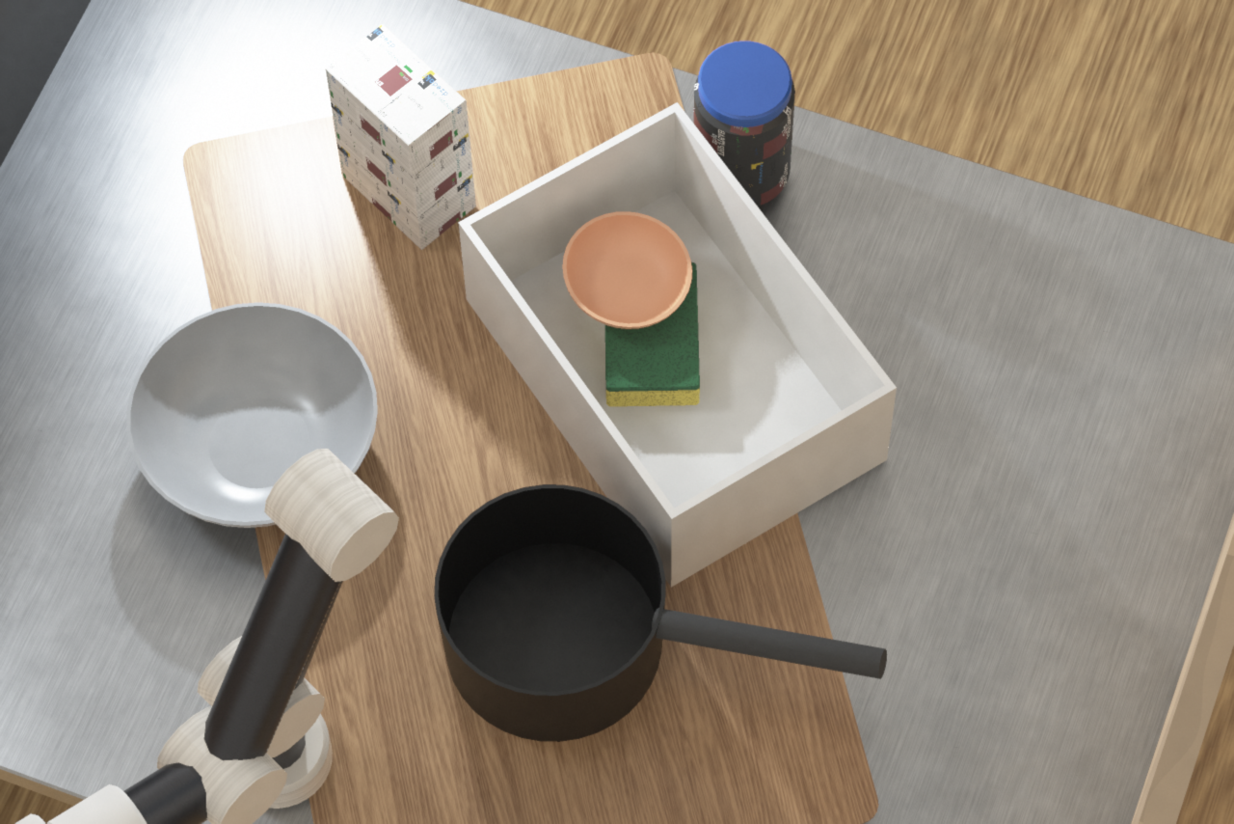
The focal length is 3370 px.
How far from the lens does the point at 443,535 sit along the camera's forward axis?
102.20 inches

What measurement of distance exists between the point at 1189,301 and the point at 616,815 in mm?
629

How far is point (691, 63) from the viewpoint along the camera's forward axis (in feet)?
11.898

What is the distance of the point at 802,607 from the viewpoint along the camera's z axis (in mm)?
2565

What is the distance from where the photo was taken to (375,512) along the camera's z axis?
7.390 feet

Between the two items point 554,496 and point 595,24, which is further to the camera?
point 595,24

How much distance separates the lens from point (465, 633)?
255.4 cm

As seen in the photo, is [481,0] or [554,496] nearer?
[554,496]

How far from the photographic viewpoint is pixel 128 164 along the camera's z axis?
108.50 inches

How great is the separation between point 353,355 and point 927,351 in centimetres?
45.4

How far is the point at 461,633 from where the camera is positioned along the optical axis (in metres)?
2.554

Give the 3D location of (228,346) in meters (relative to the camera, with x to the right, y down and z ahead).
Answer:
(-0.305, -0.051, 2.645)

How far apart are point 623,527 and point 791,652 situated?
0.175m

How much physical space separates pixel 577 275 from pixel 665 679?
0.332 metres

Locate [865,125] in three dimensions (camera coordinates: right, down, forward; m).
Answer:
(0.264, -0.304, 3.587)

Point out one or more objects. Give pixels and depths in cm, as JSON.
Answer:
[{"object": "bowl", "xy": [247, 407], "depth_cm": 264.5}, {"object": "pot", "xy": [579, 616], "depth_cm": 255.9}]

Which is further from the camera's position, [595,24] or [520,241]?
[595,24]

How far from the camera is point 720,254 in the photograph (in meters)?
2.705
